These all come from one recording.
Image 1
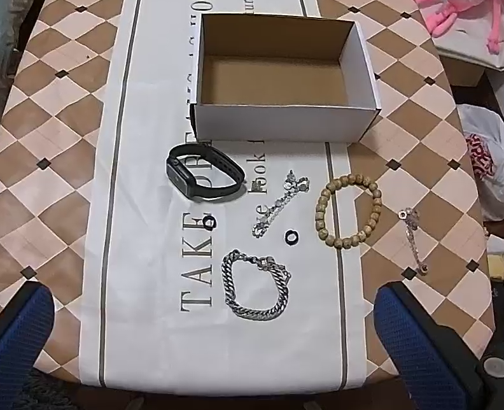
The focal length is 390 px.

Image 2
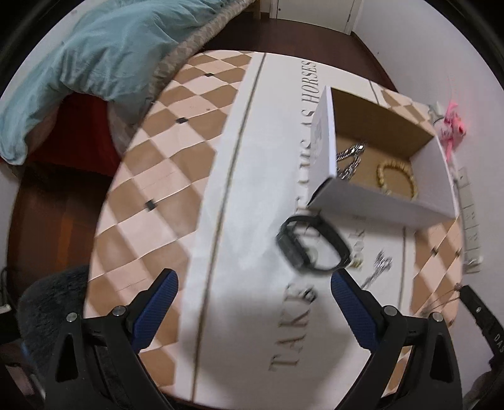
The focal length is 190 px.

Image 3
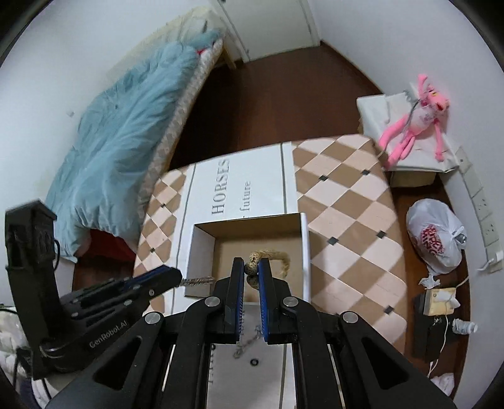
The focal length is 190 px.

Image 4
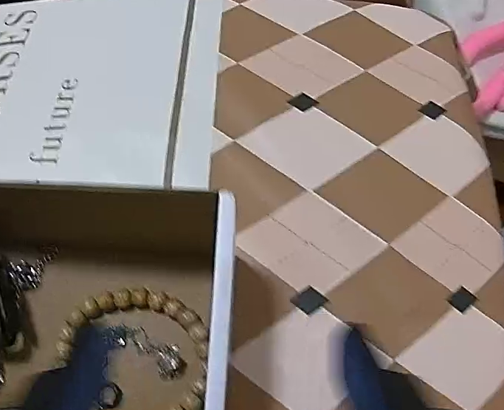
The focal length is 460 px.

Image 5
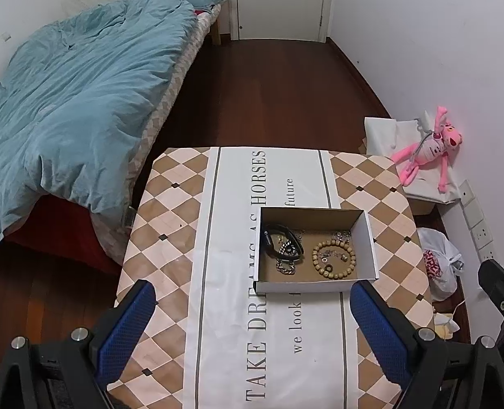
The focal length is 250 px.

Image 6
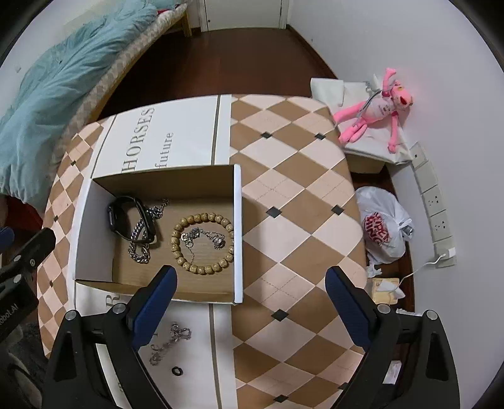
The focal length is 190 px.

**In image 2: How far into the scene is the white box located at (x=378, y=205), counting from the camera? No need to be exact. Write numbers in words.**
one hundred fifty-eight millimetres

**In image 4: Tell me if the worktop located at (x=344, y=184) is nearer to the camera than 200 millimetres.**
no

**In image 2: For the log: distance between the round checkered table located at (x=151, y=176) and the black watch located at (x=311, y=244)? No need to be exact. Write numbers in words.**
one hundred ninety-seven millimetres

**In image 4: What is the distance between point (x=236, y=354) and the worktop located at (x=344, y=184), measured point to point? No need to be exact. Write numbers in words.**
one hundred nine millimetres

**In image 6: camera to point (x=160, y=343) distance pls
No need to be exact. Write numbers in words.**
one hundred seventy-nine millimetres

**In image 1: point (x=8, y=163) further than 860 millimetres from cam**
no

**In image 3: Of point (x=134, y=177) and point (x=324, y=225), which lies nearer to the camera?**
point (x=324, y=225)

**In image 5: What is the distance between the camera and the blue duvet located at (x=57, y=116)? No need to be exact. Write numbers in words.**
four hundred two millimetres

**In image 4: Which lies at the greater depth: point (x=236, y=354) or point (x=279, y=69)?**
point (x=279, y=69)

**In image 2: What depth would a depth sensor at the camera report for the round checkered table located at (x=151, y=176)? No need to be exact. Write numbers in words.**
two hundred five millimetres

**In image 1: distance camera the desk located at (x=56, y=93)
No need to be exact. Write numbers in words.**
four hundred twelve millimetres

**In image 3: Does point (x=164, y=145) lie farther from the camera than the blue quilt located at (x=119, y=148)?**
yes

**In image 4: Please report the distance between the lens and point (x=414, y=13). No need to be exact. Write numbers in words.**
three hundred eighteen millimetres

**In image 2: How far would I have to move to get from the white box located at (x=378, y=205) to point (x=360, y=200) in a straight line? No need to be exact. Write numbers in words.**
twenty-two millimetres

